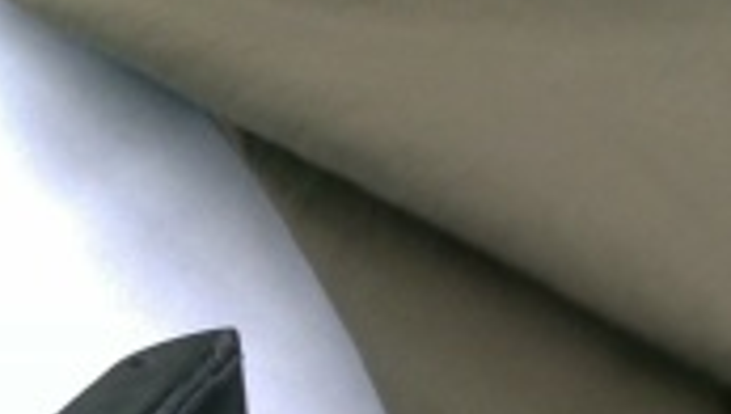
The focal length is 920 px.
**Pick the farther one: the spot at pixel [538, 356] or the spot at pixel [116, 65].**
spot at pixel [116, 65]

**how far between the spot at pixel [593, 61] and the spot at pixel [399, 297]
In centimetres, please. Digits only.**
4.5

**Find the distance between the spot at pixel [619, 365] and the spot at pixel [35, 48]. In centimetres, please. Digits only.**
11.4

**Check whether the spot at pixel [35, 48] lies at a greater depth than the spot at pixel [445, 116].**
yep

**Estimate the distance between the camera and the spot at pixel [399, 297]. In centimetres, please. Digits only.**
11.8

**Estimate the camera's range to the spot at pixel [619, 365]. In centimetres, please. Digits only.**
10.8

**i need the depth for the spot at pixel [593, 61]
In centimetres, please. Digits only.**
13.1

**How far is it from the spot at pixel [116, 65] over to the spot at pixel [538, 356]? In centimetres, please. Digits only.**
9.4

